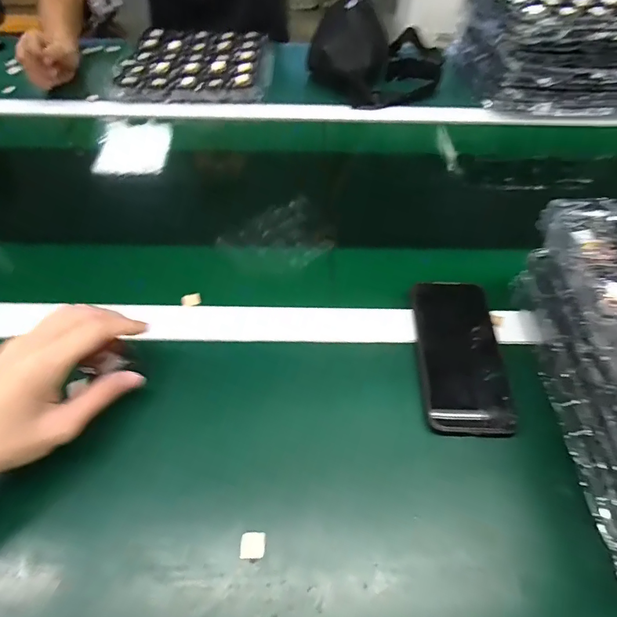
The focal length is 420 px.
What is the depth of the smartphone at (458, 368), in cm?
39.8
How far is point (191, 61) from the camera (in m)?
0.781
